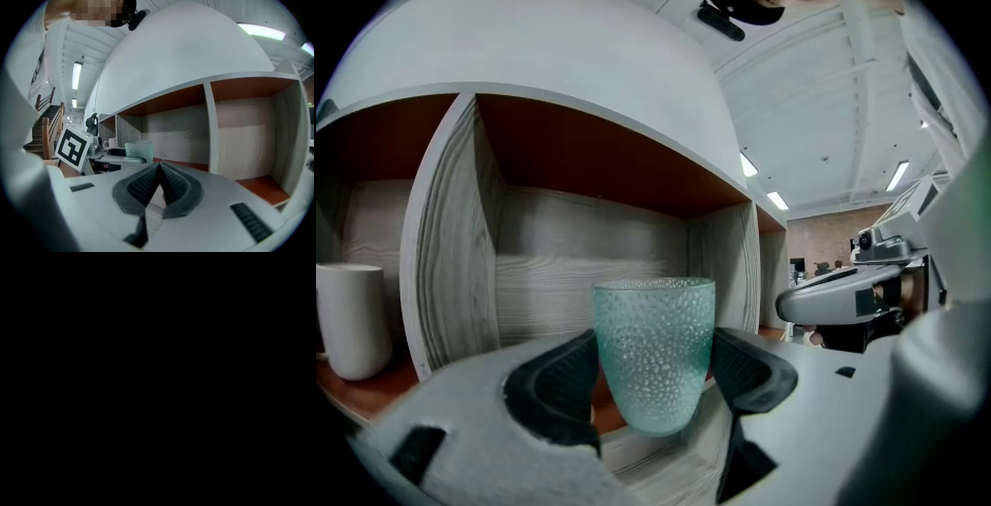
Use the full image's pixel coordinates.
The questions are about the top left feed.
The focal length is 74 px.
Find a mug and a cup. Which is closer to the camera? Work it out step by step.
Mug: at (112, 142), depth ~ 36.2 cm
Cup: at (138, 149), depth ~ 16.0 cm
Depths: 16.0 < 36.2
Answer: cup
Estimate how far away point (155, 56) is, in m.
0.339
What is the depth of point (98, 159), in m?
0.105
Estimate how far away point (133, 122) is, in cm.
33.4
